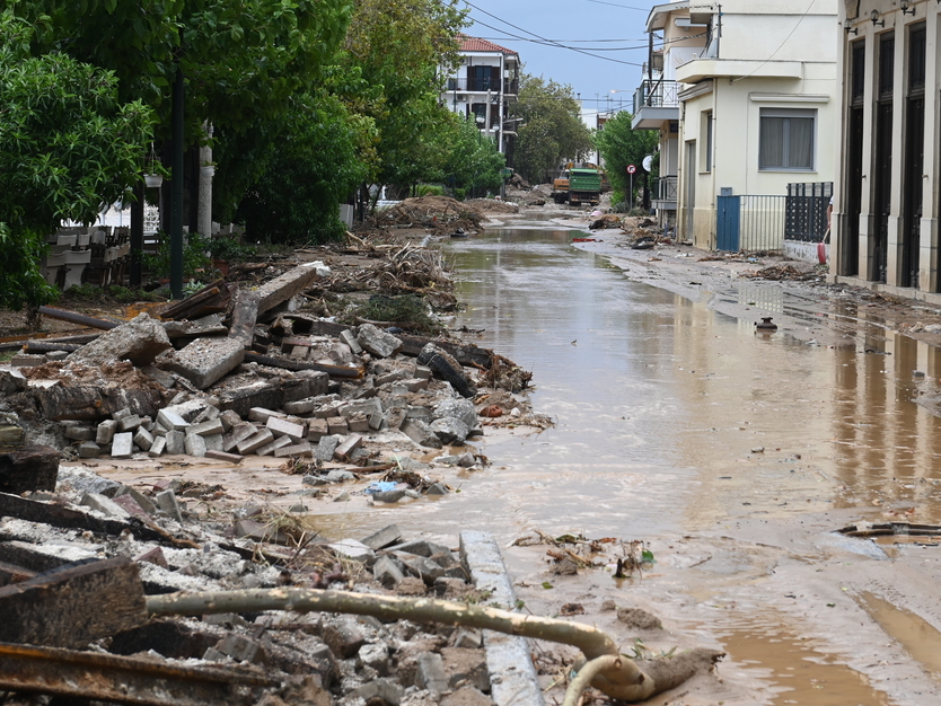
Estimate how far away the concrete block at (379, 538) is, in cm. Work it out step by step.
Opposite edges: (363, 543), (397, 525)
Physical size ≈ 18.6 cm
Size in pixels = √((397 - 363)² + (543 - 525)²) = 38 px
Focal length ≈ 1230 px
Distance = focal length · physical size / size in pixels = 1230 · 18.6 / 38 = 602.1 cm
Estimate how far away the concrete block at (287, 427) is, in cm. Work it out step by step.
Opposite edges: (266, 422), (305, 433)
Physical size ≈ 27.9 cm
Size in pixels = √((305 - 266)² + (433 - 422)²) = 41 px
Distance = focal length · physical size / size in pixels = 1230 · 27.9 / 41 = 837.0 cm
